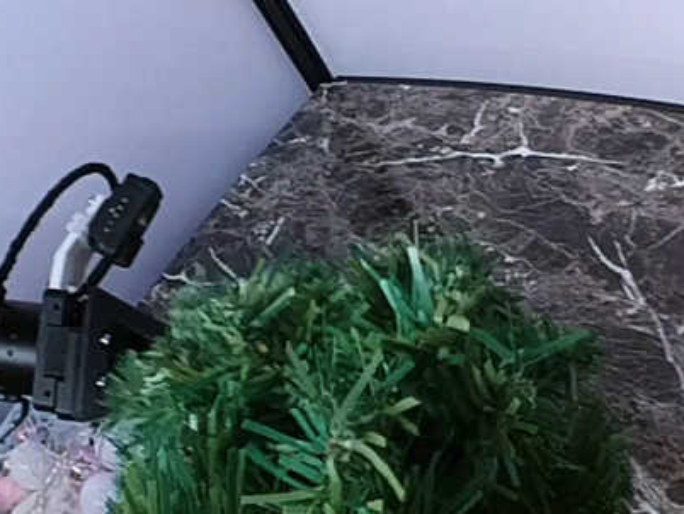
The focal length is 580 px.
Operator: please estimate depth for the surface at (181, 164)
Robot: Approx. 0.73 metres.
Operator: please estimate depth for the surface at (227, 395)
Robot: Approx. 0.12 metres.
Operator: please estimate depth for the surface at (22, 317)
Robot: Approx. 0.30 metres.
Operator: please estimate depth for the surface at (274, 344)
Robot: Approx. 0.13 metres.
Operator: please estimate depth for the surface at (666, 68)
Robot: Approx. 0.48 metres.
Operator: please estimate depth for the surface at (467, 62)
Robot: Approx. 0.65 metres.
